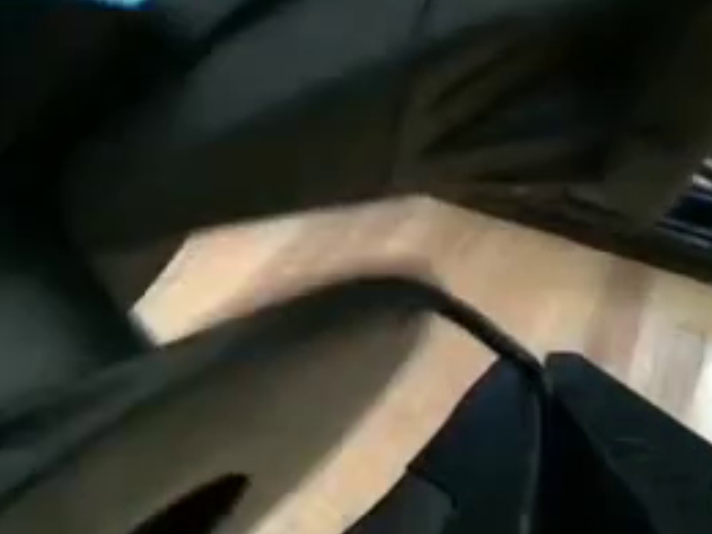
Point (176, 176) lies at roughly 9.1 cm from the camera.
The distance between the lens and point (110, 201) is 9.1 cm.
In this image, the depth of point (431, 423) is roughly 35.4 cm.
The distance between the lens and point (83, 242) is 9.3 cm.
